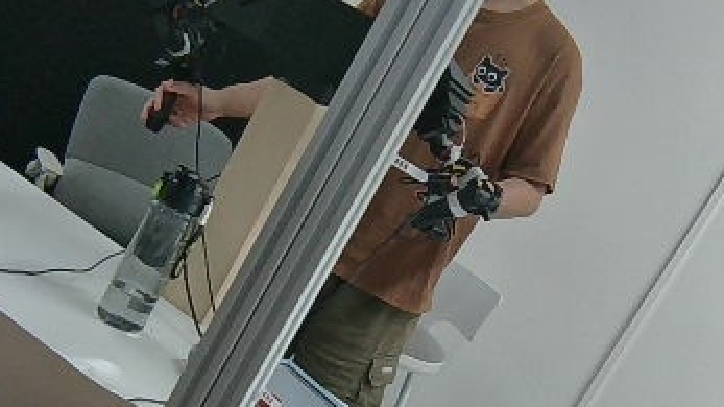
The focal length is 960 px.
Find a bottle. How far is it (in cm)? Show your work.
Position in the image: (165, 230)
Edge pixels: (119, 327), (192, 172)
Apparent size = √((192 - 119)² + (327 - 172)²) = 171 px
Real size ≈ 23.9 cm
Distance = focal length · real size / apparent size = 960 · 23.9 / 171 = 134.2 cm
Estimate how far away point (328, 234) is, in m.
0.770
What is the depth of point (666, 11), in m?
2.580
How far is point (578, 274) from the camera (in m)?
2.667
